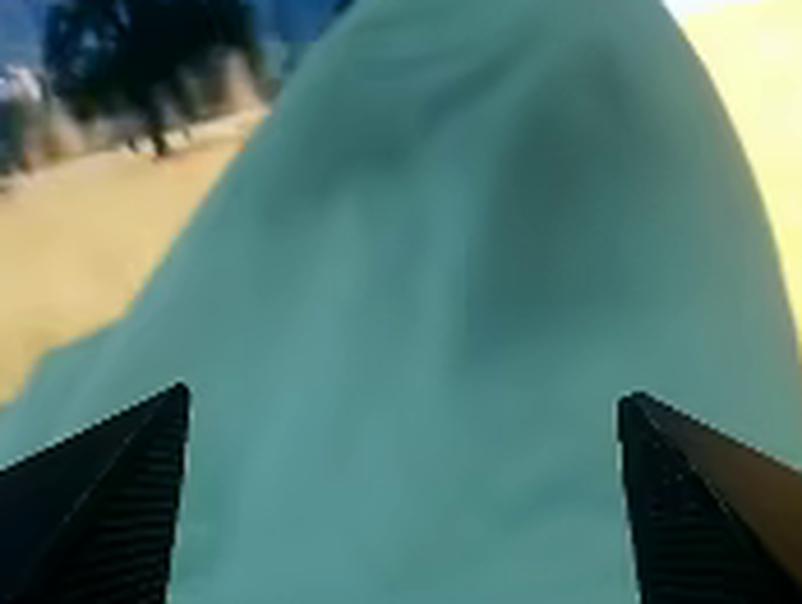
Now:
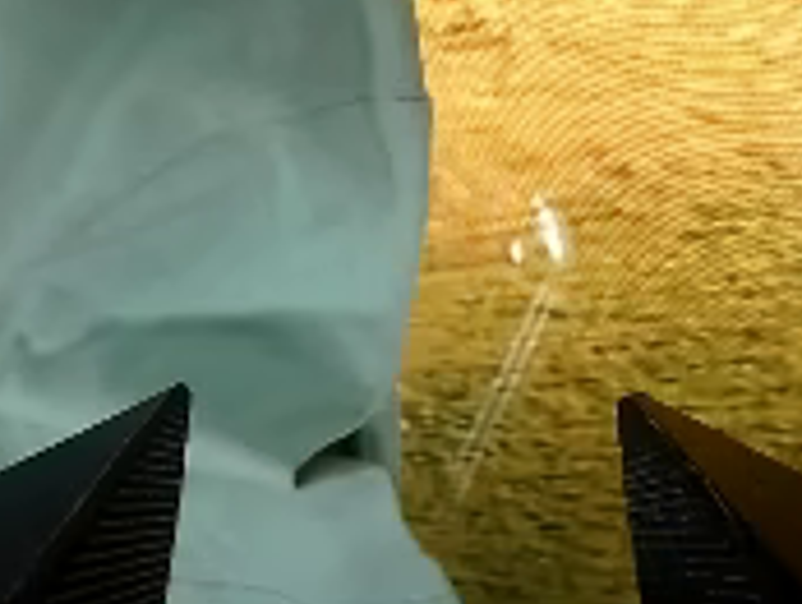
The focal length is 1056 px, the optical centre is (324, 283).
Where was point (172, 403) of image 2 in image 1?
on the gripper
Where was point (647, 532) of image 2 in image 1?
on the gripper
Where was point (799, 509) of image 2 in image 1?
on the gripper
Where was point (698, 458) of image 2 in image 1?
on the gripper
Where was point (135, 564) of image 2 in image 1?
on the gripper
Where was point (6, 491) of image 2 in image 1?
on the gripper
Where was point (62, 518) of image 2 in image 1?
on the gripper
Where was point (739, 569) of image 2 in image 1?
on the gripper
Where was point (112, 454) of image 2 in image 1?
on the gripper
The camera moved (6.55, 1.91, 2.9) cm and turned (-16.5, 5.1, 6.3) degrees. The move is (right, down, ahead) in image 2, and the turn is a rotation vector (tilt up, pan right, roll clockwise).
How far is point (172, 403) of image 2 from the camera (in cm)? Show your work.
Match in image 1: it moves with the camera, so can't triangulate
Estimated depth: about 15.8 cm
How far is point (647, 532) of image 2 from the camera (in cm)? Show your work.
Match in image 1: it moves with the camera, so can't triangulate
Estimated depth: about 15.2 cm
